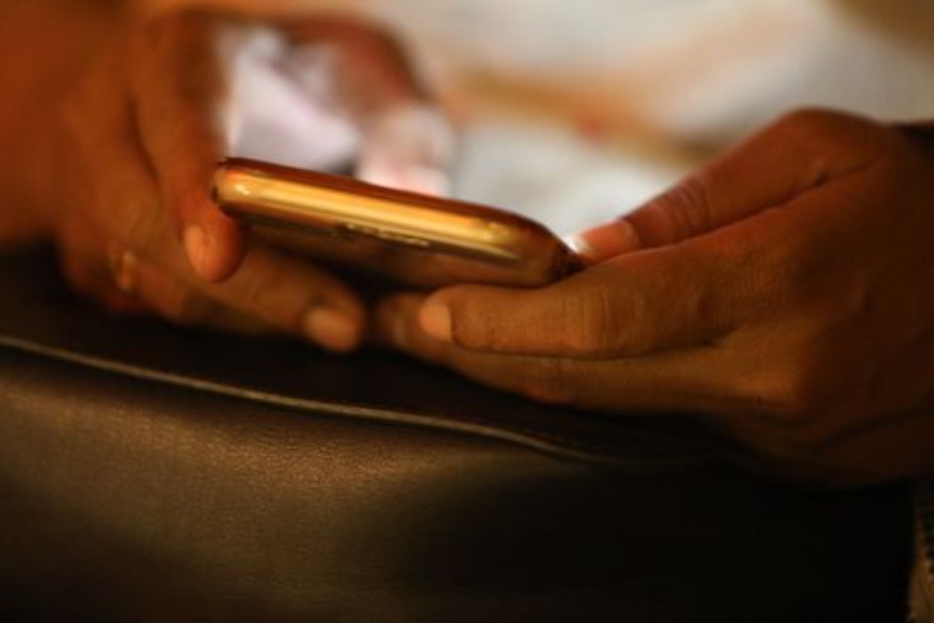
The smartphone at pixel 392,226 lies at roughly 28 cm from the camera.
